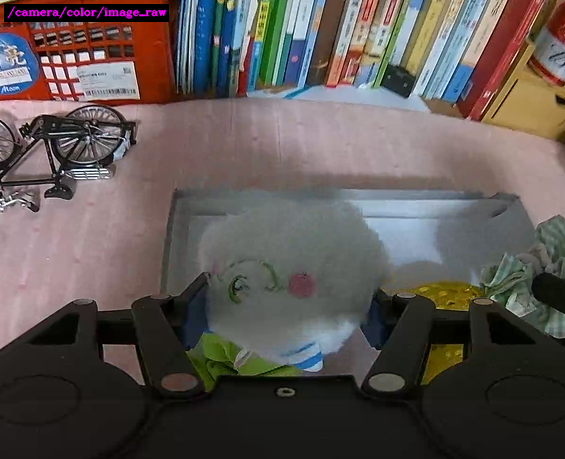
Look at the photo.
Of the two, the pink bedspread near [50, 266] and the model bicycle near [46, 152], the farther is the model bicycle.
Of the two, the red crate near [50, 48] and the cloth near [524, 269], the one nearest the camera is the cloth.
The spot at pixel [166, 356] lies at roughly 71 millimetres from the camera.
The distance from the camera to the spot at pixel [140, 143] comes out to 280 millimetres.
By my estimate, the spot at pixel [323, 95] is 357 millimetres from the camera.
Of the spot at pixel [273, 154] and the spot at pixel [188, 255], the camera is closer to the spot at pixel [188, 255].
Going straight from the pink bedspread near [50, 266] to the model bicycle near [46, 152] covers 103 millimetres.
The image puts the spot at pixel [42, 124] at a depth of 239 millimetres.
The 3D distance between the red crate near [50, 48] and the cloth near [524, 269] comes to 415 millimetres.
